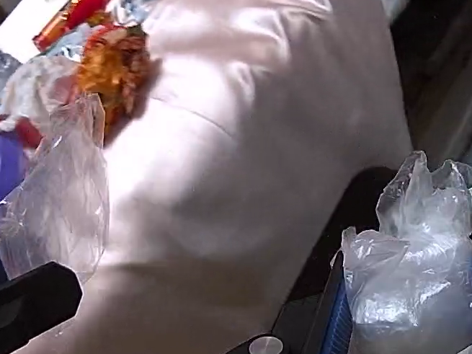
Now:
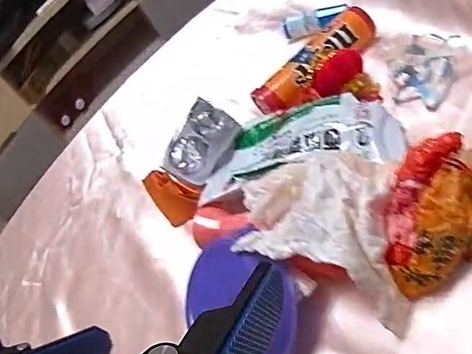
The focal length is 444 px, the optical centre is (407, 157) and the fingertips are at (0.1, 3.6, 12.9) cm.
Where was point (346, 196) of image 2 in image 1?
[38, 74]
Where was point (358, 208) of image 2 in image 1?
[46, 82]
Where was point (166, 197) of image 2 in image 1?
out of view
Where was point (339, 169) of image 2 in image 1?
[43, 62]
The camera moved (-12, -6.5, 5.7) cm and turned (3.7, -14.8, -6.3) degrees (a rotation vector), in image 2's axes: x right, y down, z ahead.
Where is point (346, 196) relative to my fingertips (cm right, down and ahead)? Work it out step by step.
In image 1: (38, 74)
Lens distortion: too large to triangulate
Depth by eye ≈ 16.6 cm
Right of the camera = (x − centre x) × depth ÷ focal length = (346 − 407) × 16.6 ÷ 444 = -2.3 cm
Down from the camera = (y − centre y) × depth ÷ focal length = (196 − 157) × 16.6 ÷ 444 = 1.5 cm
Offset = (right, down, depth) − fingertips = (-2.3, 1.5, 16.6) − (0.1, 3.6, 12.9) = (-2.4, -2.1, 3.7) cm
Between the fingers? no
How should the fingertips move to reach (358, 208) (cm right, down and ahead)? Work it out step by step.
In image 1: (46, 82)
Lens distortion: too large to triangulate
Depth by eye ≈ 16.8 cm
Right of the camera = (x − centre x) × depth ÷ focal length = (358 − 407) × 16.8 ÷ 444 = -1.9 cm
Down from the camera = (y − centre y) × depth ÷ focal length = (208 − 157) × 16.8 ÷ 444 = 1.9 cm
Offset = (right, down, depth) − fingertips = (-1.9, 1.9, 16.8) − (0.1, 3.6, 12.9) = (-2.0, -1.7, 3.9) cm
Between the fingers? no
